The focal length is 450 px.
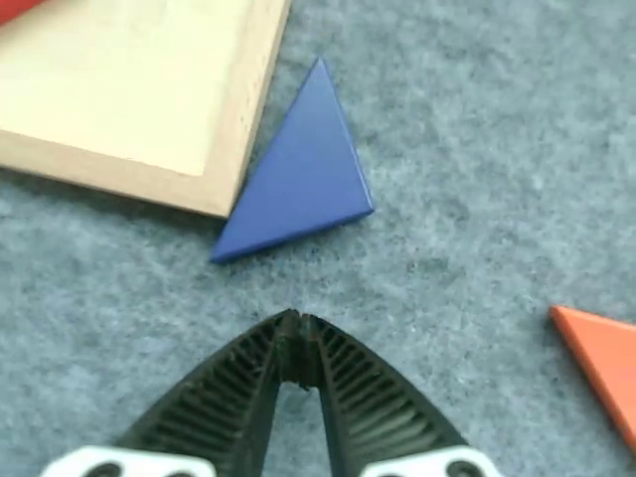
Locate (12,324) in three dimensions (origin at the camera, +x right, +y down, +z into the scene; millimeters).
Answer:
(-90, 24, 127)

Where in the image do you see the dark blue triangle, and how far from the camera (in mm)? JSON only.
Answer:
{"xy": [297, 174], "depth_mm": 124}

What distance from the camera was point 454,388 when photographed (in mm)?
128

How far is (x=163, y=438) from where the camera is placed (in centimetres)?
7.9

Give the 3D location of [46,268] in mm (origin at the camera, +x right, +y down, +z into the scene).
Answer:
(-81, 9, 129)

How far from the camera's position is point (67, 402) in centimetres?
12.4

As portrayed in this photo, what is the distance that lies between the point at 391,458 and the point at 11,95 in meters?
0.142

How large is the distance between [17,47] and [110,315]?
8.5cm

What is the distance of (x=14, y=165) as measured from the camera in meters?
0.123

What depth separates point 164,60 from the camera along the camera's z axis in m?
0.134

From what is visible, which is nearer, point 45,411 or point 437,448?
point 437,448

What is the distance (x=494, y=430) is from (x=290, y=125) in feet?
0.338

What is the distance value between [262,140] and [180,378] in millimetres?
72

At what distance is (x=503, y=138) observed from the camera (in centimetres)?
13.5

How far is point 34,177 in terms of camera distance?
13.1cm

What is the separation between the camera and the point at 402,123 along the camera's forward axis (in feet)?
0.443

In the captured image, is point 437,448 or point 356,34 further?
point 356,34
